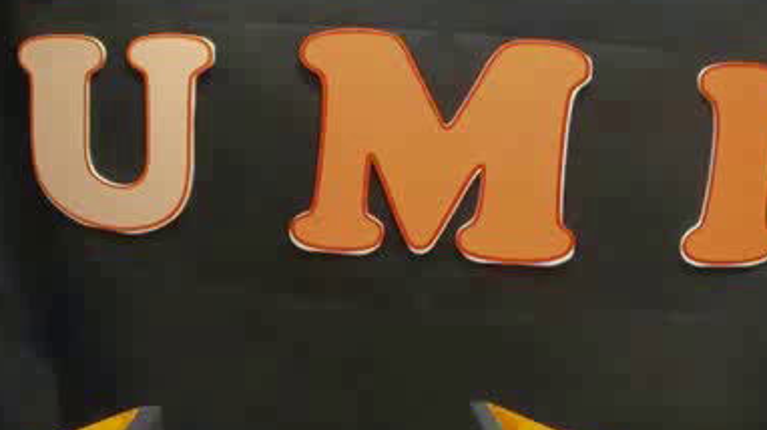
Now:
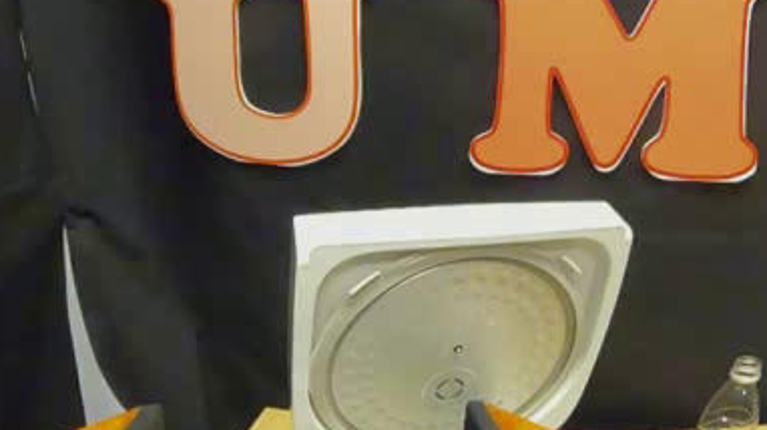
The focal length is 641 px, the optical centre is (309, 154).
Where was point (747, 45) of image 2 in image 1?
[568, 133]
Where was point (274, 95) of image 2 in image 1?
[117, 166]
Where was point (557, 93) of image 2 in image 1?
[374, 178]
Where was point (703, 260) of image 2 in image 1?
[519, 338]
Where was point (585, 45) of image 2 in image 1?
[403, 132]
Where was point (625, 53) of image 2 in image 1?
[442, 140]
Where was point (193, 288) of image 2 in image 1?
[45, 339]
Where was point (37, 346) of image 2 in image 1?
out of view
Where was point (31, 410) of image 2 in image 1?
out of view
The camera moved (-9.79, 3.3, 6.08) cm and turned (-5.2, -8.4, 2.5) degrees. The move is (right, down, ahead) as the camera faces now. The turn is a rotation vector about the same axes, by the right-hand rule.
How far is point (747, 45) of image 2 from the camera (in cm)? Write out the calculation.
Match in image 1: (568, 133)
Lens distortion: too large to triangulate
Depth by eye ~ 63.4 cm
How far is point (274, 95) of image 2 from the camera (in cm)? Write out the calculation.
Match in image 1: (117, 166)
Lens distortion: too large to triangulate
Depth by eye ~ 85.2 cm
